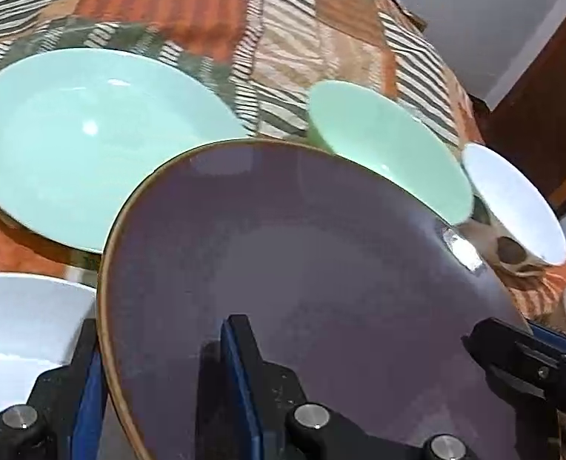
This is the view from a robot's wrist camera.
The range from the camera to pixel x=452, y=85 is 672mm.
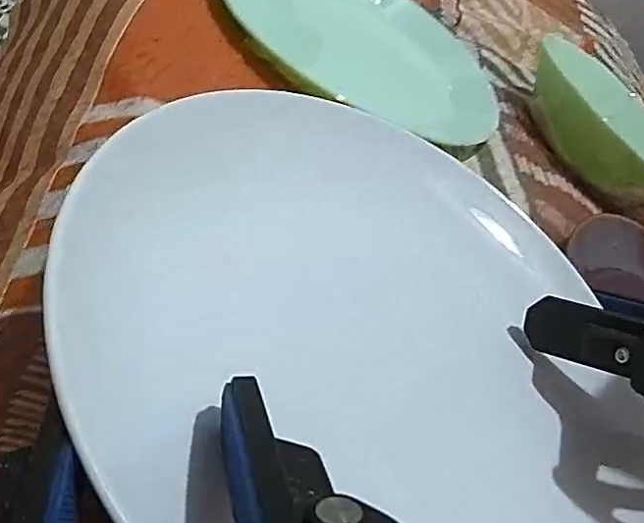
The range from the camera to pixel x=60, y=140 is 213mm.
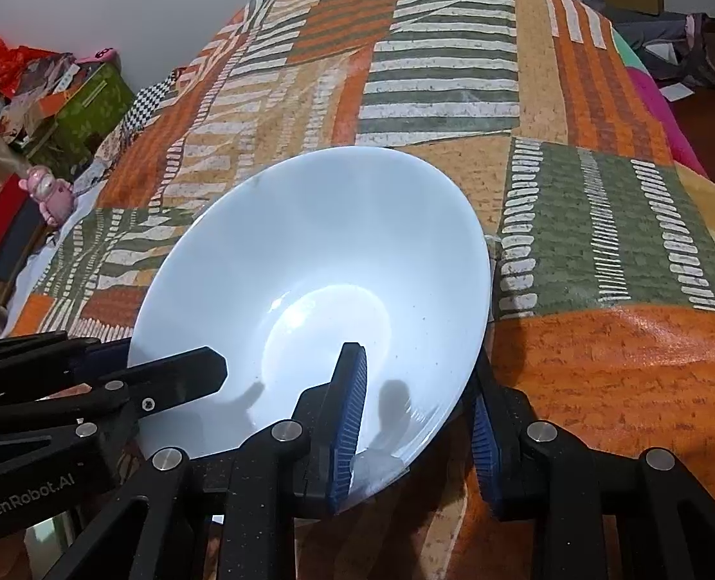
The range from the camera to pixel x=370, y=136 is 283mm.
